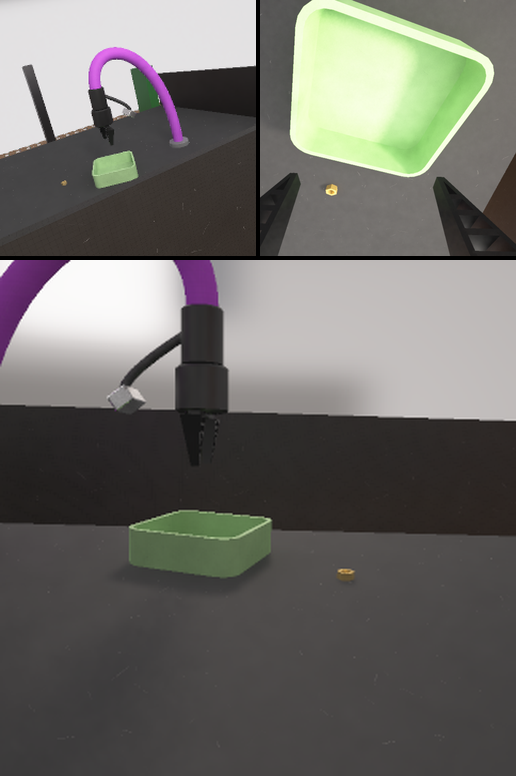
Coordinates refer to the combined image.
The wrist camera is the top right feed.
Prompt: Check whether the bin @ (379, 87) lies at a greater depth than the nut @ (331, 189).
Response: No

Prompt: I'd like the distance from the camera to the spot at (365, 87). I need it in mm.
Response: ~223 mm

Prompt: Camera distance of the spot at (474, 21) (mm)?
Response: ~190 mm

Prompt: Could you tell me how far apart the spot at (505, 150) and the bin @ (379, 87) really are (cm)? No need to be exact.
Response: ~22 cm

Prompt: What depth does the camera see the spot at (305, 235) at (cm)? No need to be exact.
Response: ~47 cm

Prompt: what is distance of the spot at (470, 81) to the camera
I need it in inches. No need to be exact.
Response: ~8 in

